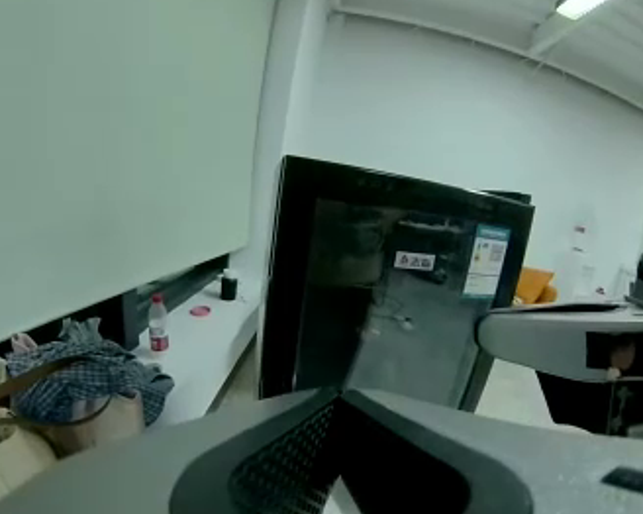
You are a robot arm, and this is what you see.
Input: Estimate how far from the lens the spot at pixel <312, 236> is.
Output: 34.1 cm.
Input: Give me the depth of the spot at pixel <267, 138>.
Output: 162.1 cm.
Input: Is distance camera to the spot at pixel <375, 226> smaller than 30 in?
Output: Yes.
